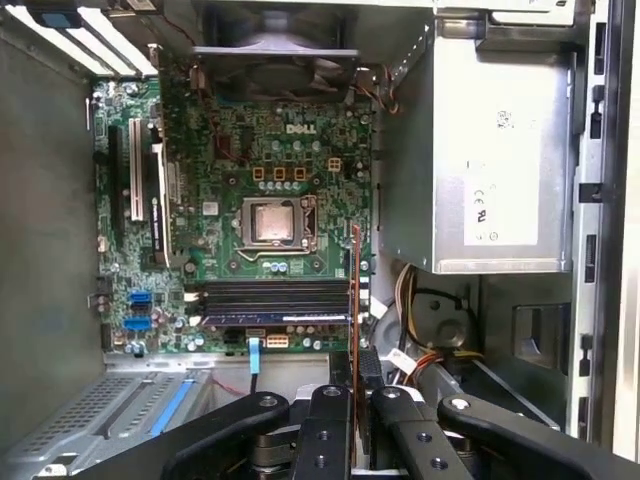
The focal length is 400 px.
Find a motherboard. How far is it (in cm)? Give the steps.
Position in the image: (232, 204)
Edge pixels: (97, 205), (370, 207)
Span in pixels = √((370 − 97)² + (207 − 205)²) = 273 px
Actual span ≈ 24.4 cm
Depth = focal length × actual span ÷ span in pixels = 400 × 24.4 ÷ 273 = 35.8 cm
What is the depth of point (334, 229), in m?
0.36
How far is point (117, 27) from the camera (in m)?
0.25
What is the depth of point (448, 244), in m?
0.22
